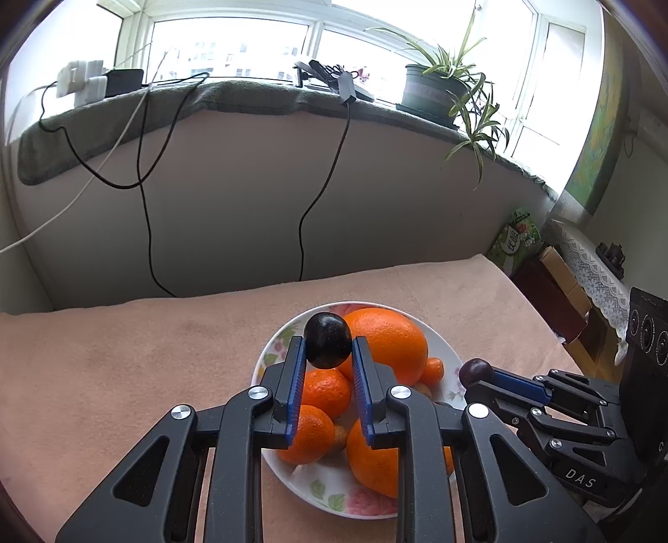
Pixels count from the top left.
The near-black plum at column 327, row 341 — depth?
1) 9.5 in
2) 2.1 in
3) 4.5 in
3
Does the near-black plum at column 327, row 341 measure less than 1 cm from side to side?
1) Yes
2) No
2
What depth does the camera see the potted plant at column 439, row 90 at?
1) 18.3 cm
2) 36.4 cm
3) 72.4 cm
2
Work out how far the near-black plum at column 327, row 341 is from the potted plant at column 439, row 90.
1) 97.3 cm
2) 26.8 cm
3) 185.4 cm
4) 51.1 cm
4
